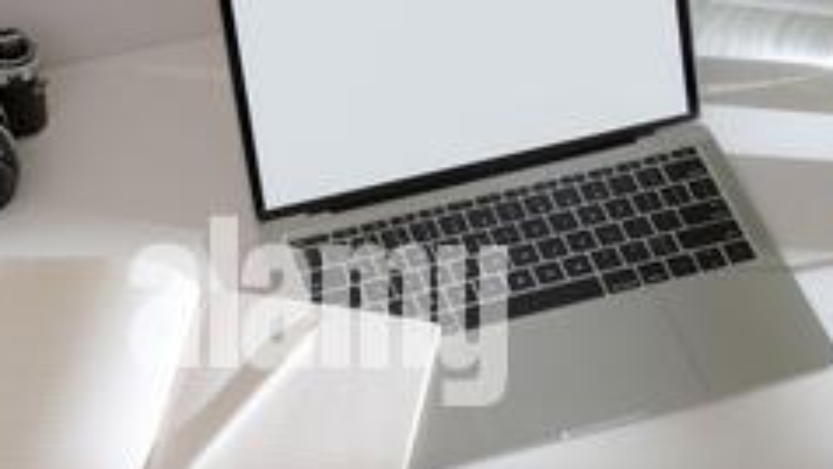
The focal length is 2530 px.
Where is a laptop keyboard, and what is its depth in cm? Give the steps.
Pixel: (533, 246)
Edge pixels: (309, 278), (729, 215)
Size in the image = sqrt((729 - 309)^2 + (278 - 215)^2) = 425 px
True size ≈ 26.4 cm
Distance from the camera = focal length * true size / size in the image = 2530 * 26.4 / 425 = 157.2 cm
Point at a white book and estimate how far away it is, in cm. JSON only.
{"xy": [117, 421], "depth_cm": 148.1}
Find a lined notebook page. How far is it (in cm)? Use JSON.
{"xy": [40, 407], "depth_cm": 148.4}
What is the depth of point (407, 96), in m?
1.576
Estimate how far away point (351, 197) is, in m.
1.590
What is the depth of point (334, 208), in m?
1.590
